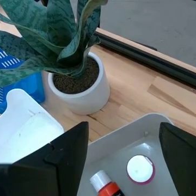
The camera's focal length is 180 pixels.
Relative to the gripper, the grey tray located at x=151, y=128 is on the right.
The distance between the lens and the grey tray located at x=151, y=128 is 26.9 cm.
